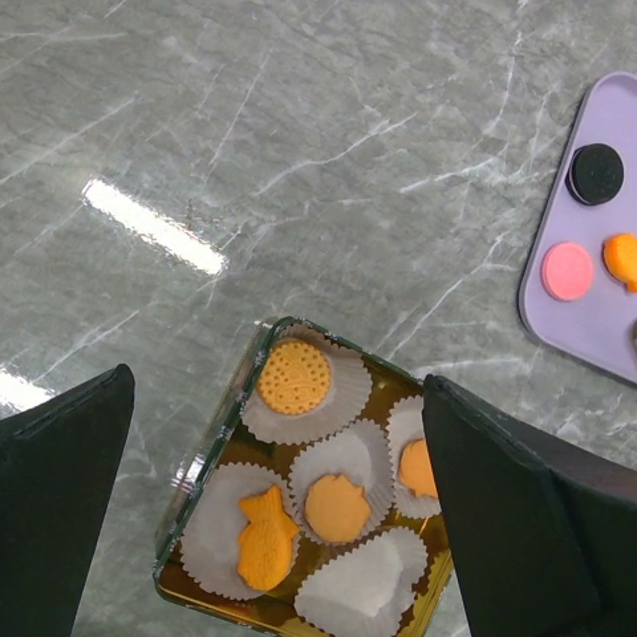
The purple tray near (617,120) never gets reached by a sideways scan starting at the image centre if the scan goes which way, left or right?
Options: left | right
left
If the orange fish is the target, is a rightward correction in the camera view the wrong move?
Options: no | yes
no
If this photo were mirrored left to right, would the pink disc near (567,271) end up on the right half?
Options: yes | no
no
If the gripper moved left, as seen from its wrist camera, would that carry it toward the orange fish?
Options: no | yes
no
